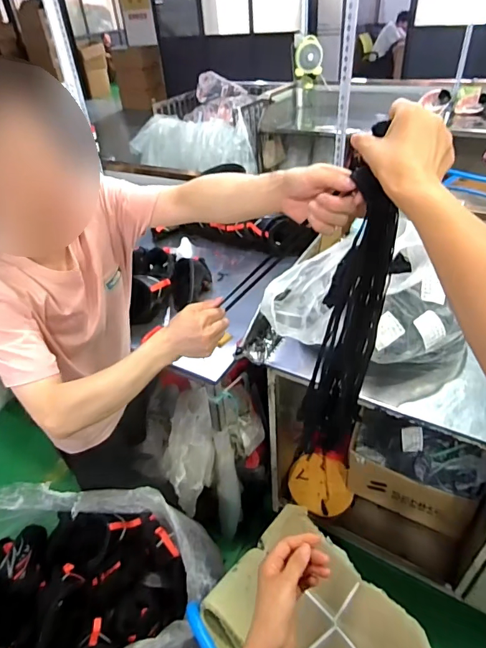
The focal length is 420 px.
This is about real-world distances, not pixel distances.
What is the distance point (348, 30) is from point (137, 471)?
1570mm

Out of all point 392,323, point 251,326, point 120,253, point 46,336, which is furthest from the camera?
point 251,326

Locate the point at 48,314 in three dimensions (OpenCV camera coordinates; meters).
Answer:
(-0.340, -0.016, 0.733)

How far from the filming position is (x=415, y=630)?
81.0 centimetres

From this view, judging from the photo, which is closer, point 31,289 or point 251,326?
point 31,289

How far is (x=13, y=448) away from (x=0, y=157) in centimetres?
164.9

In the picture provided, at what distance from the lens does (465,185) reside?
2.38 metres

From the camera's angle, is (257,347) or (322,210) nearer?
(322,210)

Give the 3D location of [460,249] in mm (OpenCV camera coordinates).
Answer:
(166, -57, 319)

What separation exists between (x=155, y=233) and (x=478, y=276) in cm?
148.6

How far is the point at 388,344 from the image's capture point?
0.95 meters

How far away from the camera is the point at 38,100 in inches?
23.35

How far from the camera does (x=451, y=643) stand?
1196 mm

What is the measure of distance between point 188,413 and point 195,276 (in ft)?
1.34

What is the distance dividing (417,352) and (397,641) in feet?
1.90

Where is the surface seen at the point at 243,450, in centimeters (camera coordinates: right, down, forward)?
(0.1, 37.8, 125.4)

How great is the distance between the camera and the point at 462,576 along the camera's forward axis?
1237mm

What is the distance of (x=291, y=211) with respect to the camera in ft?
1.73

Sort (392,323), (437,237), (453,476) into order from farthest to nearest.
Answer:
1. (453,476)
2. (392,323)
3. (437,237)

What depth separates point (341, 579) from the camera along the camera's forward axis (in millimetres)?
882

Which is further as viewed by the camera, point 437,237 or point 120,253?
point 120,253

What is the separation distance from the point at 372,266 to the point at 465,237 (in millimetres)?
211

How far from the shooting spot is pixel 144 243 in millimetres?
1639
